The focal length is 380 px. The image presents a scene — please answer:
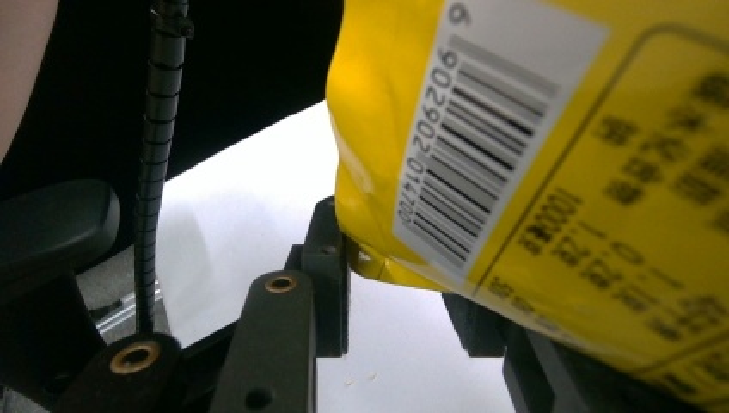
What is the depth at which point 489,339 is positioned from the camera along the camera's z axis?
0.09 metres

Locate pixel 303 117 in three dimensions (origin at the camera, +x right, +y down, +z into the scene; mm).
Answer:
(-67, -98, 414)

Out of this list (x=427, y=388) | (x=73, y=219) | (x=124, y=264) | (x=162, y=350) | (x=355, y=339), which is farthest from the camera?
(x=124, y=264)

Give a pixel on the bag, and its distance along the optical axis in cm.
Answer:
[533,155], 4.6 cm

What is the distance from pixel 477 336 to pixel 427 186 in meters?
0.05

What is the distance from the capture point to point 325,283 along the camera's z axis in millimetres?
84

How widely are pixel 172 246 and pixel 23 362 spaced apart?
13.0 centimetres

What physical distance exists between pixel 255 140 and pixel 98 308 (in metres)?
1.12

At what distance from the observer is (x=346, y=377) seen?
21.2cm

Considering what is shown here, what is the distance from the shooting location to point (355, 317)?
23.6cm

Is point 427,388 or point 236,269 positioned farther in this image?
point 236,269

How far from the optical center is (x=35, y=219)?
0.25m

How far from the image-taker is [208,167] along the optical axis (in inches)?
15.20

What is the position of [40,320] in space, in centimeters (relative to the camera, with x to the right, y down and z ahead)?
(-23.5, 8.4, 27.0)

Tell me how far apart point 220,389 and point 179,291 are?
264 mm

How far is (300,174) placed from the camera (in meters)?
0.35

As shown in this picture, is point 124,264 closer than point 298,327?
No

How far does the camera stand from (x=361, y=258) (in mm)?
93
